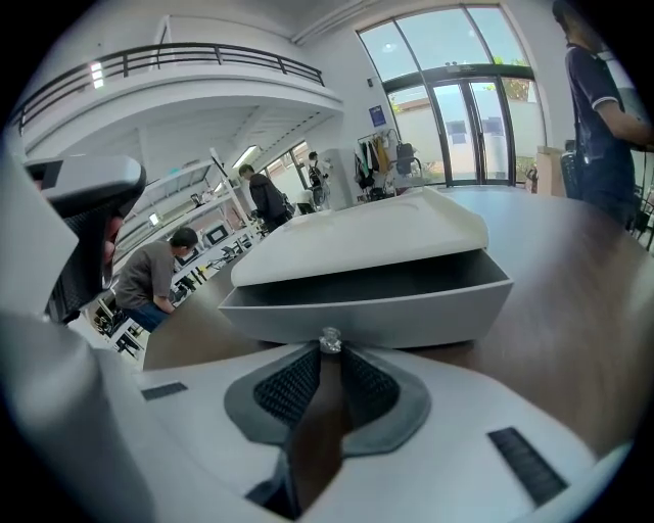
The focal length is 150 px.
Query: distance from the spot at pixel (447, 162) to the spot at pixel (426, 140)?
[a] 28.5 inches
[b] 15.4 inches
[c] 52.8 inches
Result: [a]
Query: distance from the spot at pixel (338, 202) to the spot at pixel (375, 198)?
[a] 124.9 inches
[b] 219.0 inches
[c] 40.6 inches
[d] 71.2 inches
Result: [c]
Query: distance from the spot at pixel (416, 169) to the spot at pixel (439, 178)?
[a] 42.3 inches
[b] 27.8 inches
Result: [b]
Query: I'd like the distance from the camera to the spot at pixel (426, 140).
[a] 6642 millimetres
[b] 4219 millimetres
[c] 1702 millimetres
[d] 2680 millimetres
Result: [d]
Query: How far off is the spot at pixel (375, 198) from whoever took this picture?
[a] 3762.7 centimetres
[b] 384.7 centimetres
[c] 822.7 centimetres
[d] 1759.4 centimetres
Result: [b]
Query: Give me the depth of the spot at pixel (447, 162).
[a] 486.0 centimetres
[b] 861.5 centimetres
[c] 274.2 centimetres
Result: [c]
